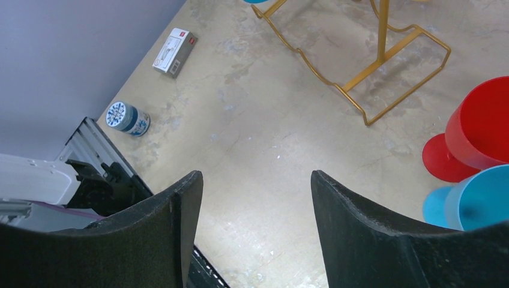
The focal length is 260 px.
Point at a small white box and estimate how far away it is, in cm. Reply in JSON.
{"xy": [179, 44], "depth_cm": 60.1}
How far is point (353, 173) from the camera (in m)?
0.422
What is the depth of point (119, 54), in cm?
67.4
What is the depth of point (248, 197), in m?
0.481
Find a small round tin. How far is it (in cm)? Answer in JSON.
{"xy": [128, 119], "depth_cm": 56.9}
